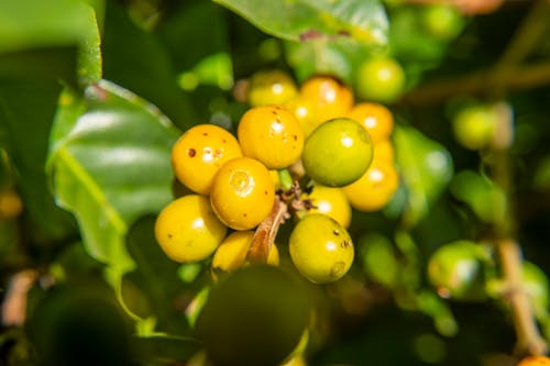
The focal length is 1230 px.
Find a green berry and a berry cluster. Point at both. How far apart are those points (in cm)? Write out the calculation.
Green berry: pixel (337, 153), depth ≈ 24.5 cm
Berry cluster: pixel (281, 179), depth ≈ 25.6 cm
Difference across the image ≈ 1.2 cm
Depth difference = 25.6 − 24.5 = 1.1 cm
Total distance = √(difference across the image² + depth difference²) = √(1.2² + 1.1²) = 1.6 cm
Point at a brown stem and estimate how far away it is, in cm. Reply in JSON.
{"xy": [519, 301], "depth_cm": 31.5}
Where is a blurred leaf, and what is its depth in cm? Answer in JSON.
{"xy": [110, 167], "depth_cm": 28.6}
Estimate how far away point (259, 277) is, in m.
0.196
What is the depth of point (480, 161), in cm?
37.2
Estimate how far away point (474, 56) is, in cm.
38.2
